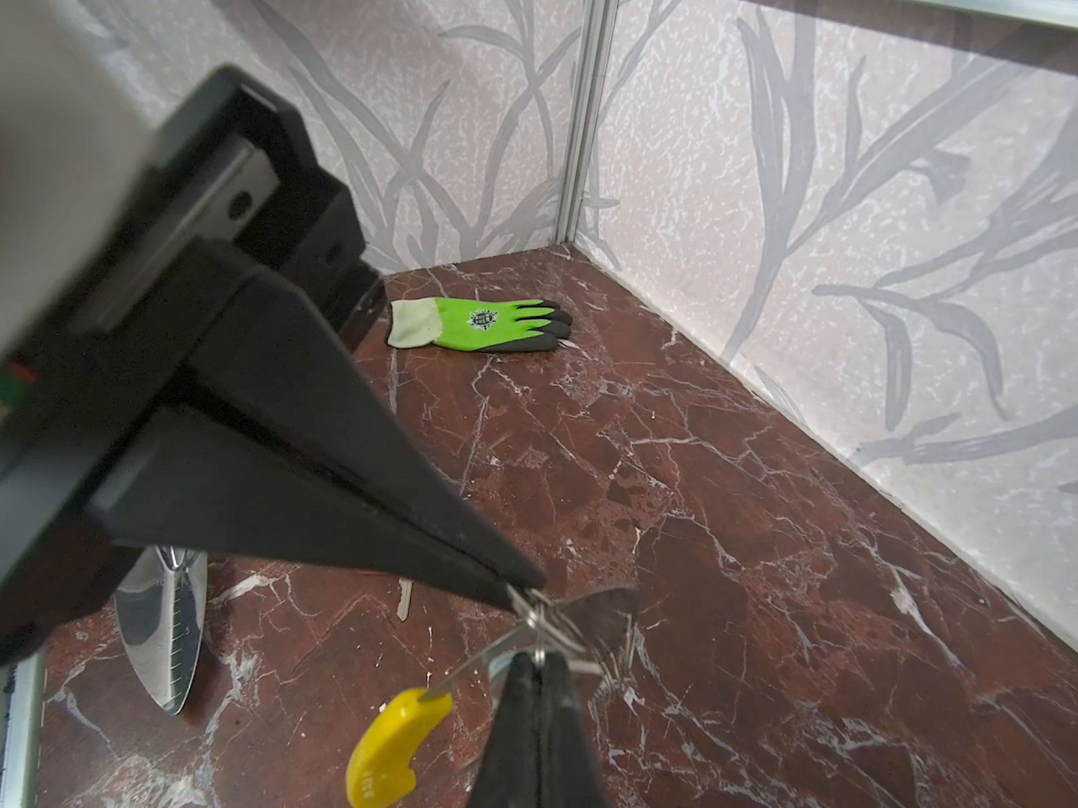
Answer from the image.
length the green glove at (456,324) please ~0.231m
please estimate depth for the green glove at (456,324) ~0.600m
